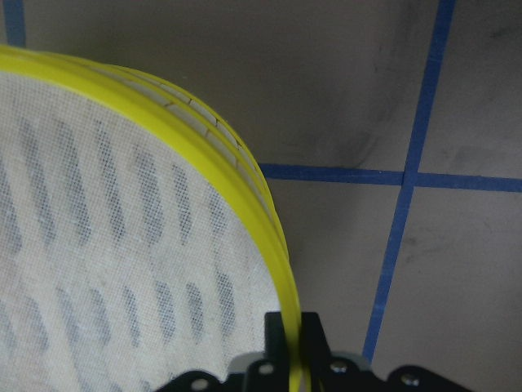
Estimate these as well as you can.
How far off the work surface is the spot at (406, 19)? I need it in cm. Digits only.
0.0
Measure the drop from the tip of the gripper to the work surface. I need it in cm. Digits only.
10.6
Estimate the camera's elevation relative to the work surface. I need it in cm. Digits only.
23.4
